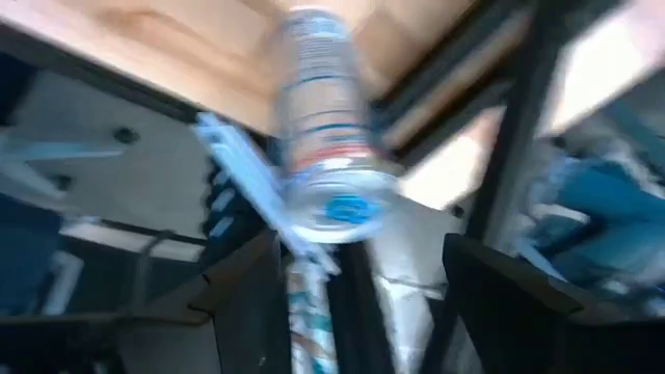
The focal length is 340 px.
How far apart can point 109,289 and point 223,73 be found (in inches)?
62.11

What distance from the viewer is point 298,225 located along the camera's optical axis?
14.8 cm

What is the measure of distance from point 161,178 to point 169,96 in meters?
1.238

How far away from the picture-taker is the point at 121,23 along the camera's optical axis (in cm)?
19.1

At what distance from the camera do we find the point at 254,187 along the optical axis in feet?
0.830

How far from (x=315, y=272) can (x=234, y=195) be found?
0.204 m

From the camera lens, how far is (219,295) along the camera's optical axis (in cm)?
6.5

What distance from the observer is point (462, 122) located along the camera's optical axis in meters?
0.267

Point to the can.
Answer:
[327,135]

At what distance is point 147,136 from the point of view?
1.163m

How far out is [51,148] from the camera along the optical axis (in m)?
1.123

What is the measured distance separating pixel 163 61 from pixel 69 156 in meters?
1.254

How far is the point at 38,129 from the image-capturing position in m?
1.063

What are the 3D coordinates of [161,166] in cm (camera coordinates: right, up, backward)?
(-67.8, 7.9, -127.7)

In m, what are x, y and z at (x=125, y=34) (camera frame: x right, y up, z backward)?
(-0.126, 0.090, -0.197)

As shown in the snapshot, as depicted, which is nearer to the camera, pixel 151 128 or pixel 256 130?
pixel 256 130

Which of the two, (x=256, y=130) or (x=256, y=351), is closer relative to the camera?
(x=256, y=351)

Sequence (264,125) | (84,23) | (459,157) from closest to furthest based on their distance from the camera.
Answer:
(84,23)
(264,125)
(459,157)
